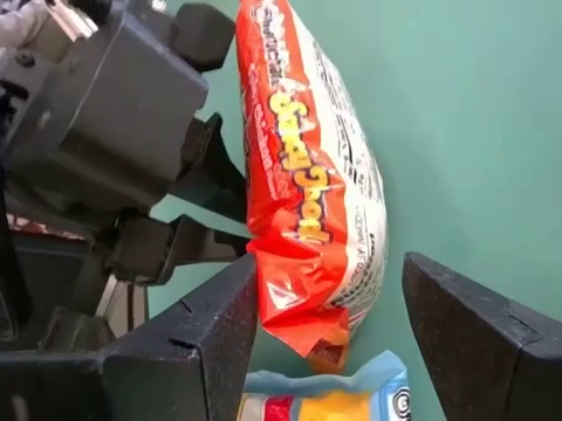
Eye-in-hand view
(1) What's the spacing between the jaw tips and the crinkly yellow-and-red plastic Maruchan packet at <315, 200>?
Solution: approx 2.3 centimeters
